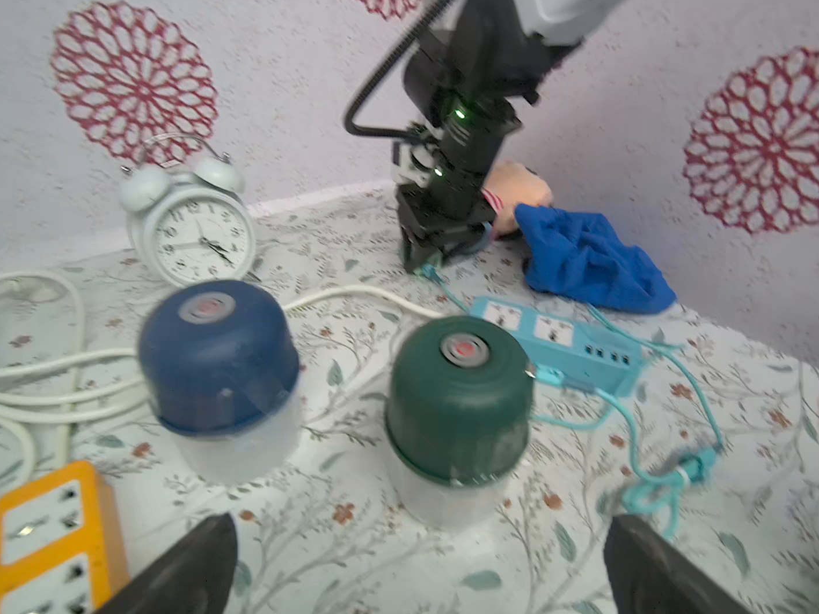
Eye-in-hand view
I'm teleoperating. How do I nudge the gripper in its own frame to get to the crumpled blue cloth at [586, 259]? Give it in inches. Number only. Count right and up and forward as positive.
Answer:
+7.0, -2.3, +14.1
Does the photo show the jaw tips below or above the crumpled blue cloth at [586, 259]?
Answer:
below
